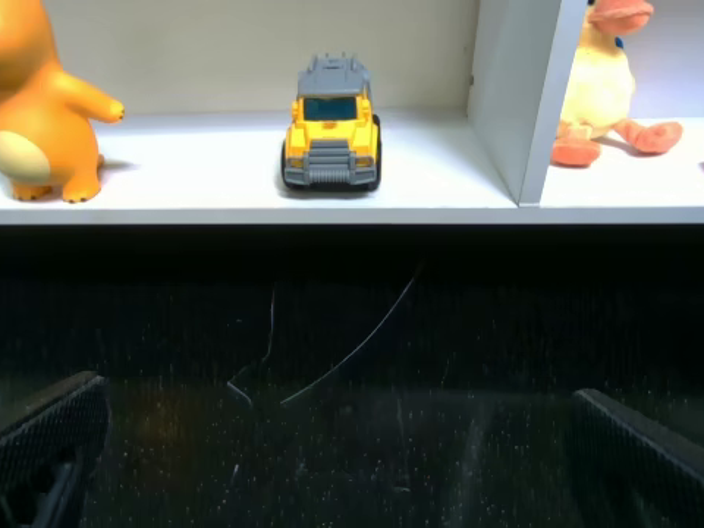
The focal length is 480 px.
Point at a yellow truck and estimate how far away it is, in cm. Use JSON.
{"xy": [332, 131], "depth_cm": 27.7}
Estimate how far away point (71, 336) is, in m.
0.347
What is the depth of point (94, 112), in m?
0.304
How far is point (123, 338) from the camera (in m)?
0.342
